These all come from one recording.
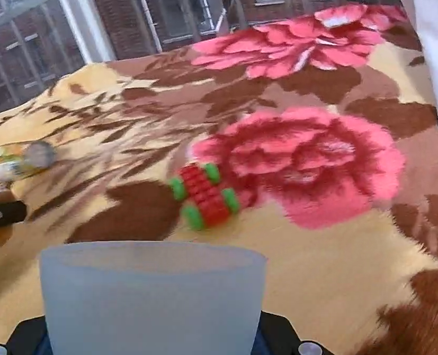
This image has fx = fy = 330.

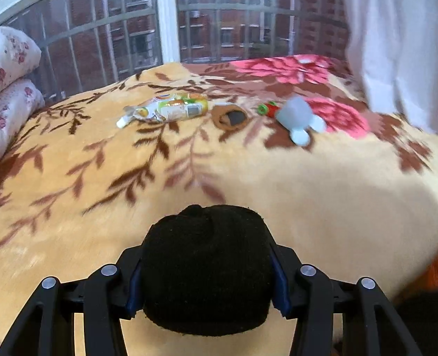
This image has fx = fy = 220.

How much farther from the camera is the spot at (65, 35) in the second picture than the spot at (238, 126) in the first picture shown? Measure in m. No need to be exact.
0.15 metres
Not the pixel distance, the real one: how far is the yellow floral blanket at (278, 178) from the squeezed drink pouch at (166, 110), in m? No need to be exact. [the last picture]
0.21 metres
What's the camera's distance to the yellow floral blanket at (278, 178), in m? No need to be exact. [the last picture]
0.26 metres
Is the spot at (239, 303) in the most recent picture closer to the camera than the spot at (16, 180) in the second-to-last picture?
Yes
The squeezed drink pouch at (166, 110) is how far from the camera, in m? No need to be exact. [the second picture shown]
0.34 metres
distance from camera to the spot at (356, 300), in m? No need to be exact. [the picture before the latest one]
0.16 metres
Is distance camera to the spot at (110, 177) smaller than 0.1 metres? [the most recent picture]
No
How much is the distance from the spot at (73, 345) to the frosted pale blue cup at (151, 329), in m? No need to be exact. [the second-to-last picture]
0.02 metres
